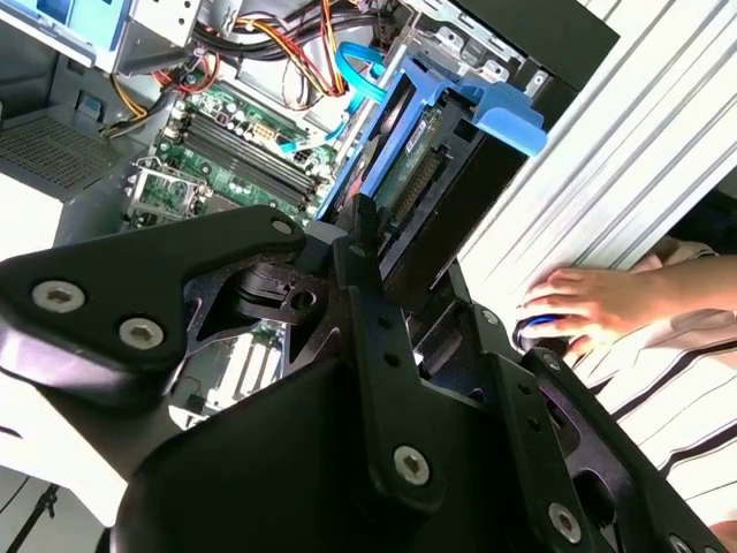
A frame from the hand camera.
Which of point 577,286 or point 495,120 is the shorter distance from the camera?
point 495,120
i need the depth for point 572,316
50.4 centimeters
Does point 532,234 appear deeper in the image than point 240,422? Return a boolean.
true
